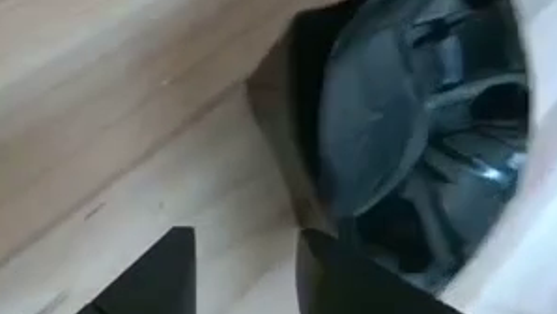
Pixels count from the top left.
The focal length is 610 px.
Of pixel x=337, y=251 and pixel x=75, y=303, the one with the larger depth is pixel x=75, y=303.
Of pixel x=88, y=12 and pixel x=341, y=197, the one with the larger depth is pixel x=341, y=197.
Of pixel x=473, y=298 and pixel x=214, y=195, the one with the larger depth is pixel x=473, y=298.
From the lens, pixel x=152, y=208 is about 0.155m away.
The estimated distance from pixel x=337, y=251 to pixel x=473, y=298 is 0.194m.
